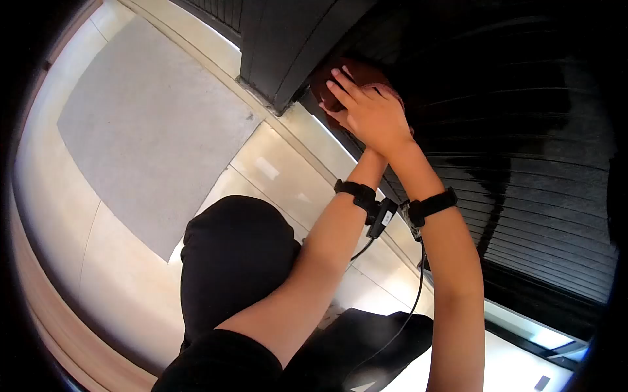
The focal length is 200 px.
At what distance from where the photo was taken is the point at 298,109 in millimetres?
449

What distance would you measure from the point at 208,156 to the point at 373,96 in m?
0.42

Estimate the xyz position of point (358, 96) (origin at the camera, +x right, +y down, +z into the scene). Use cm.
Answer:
(6.1, -16.0, 26.1)

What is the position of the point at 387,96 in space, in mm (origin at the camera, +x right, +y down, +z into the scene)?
(100, -154, 244)

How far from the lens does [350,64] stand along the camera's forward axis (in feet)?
0.74

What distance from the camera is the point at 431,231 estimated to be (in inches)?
8.60

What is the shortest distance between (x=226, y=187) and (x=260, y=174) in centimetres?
9.6

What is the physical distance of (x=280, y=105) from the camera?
0.42m

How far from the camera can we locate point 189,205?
1.471 feet

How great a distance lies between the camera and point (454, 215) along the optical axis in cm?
20.3

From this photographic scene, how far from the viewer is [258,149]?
19.84 inches

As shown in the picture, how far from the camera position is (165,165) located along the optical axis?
419 millimetres

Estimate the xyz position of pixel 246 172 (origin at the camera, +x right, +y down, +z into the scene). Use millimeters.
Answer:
(-184, -83, 498)

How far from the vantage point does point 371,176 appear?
11.74 inches
